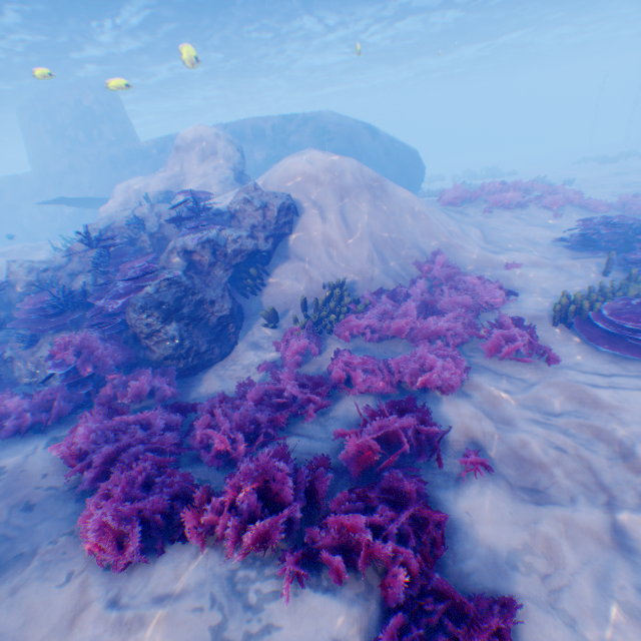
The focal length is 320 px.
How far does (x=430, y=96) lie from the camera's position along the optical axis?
224 ft

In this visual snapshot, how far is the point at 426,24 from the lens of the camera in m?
27.0

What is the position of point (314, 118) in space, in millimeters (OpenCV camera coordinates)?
(-333, -12190, 19359)

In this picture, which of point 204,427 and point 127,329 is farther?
point 127,329

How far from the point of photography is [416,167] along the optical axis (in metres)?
20.5

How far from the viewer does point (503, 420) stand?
191 inches

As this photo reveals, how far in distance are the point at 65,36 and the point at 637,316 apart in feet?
102

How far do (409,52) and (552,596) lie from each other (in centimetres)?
4469

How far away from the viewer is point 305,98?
50.3 meters

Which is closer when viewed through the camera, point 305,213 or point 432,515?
point 432,515

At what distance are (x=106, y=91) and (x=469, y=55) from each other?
40.6 metres

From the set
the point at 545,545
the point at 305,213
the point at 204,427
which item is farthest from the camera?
the point at 305,213

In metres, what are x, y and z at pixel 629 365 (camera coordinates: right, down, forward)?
(5.34, 0.77, 5.54)

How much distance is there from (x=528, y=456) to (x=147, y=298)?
22.3 feet

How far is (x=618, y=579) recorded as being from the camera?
9.94ft

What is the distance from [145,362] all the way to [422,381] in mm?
5516

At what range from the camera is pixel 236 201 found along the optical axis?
8750 mm

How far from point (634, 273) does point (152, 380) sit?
422 inches

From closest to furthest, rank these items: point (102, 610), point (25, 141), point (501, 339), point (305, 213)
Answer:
point (102, 610)
point (501, 339)
point (305, 213)
point (25, 141)

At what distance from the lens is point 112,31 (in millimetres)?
20109

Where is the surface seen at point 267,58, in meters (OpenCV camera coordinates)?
(-4.82, -24.00, 29.38)

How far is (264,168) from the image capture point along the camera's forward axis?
1939 cm

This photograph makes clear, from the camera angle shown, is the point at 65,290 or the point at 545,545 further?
the point at 65,290
